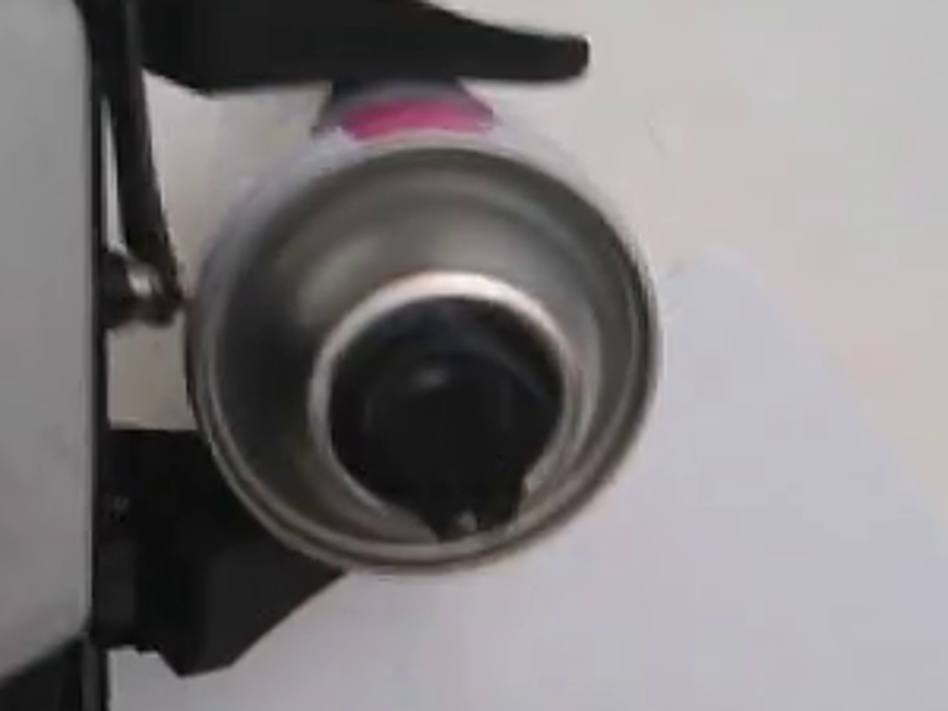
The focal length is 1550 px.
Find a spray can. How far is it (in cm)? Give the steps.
Pixel: (421, 323)
Edges: (262, 523), (574, 175)
Size in pixels = √((574 − 262)² + (523 − 175)²) = 467 px
Actual size ≈ 5.9 cm
Depth = focal length × actual size ÷ size in pixels = 1550 × 5.9 ÷ 467 = 19.6 cm
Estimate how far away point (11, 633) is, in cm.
15.5
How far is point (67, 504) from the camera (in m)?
0.16
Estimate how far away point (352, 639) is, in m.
0.33
